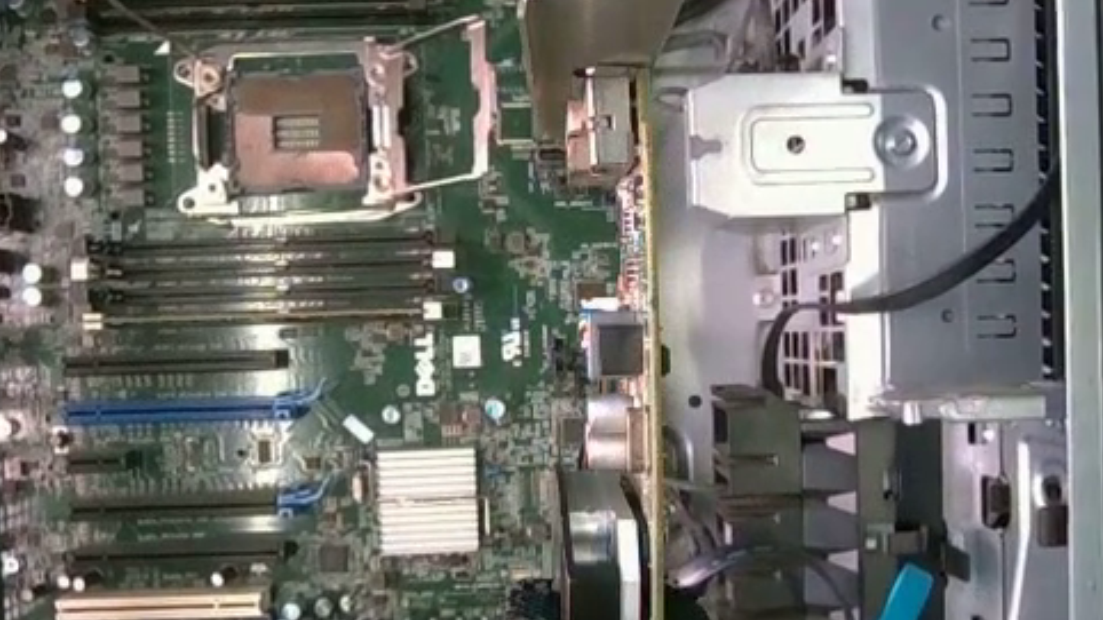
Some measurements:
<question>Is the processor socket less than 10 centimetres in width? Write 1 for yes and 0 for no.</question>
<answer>1</answer>
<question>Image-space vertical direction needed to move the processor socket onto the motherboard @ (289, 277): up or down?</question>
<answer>Down</answer>
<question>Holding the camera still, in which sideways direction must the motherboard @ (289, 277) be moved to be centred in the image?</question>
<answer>Right</answer>
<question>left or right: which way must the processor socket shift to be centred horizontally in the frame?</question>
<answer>Right</answer>
